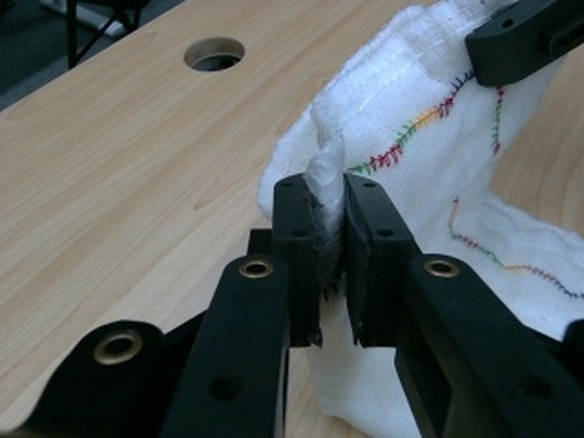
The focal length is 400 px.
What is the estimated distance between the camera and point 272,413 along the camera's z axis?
4.8cm

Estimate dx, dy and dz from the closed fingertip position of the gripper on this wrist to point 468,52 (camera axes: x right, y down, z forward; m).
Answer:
(0.044, -0.054, 0.011)

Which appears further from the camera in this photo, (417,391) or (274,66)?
(274,66)

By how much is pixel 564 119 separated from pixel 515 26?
0.188 metres

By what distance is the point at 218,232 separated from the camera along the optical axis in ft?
0.721

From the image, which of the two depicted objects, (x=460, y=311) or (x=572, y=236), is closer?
(x=460, y=311)

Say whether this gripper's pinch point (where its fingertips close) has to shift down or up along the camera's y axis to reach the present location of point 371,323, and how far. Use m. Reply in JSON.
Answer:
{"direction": "down", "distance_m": 0.020}

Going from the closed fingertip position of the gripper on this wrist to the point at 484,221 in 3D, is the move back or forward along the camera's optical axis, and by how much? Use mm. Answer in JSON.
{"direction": "forward", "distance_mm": 94}

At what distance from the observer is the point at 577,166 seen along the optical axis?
0.236 m

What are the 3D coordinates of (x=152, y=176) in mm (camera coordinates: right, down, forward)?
(-87, -27, 247)

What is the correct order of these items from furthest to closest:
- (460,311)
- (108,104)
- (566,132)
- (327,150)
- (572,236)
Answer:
(108,104) → (566,132) → (572,236) → (327,150) → (460,311)

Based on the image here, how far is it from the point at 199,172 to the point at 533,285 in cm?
19.2

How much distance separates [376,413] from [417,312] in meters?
0.097

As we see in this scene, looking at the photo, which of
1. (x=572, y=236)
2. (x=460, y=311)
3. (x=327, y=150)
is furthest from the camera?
(x=572, y=236)

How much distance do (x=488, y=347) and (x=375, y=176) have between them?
0.067 m

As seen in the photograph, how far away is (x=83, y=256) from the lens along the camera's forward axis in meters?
0.215

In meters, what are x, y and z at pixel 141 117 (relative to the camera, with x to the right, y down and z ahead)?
(-0.106, -0.071, 0.280)

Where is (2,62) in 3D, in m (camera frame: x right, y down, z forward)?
(-1.106, -0.597, 1.519)

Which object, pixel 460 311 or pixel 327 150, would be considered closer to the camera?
pixel 460 311

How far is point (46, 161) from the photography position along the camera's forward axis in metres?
0.259

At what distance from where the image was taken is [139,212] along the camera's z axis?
230mm

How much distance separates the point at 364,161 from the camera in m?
0.110

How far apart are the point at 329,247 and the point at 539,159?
20.5 centimetres

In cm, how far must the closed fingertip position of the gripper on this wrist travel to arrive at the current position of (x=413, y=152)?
3.6

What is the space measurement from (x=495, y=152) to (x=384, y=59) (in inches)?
2.46

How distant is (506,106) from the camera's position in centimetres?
14.4

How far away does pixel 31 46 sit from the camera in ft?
5.175
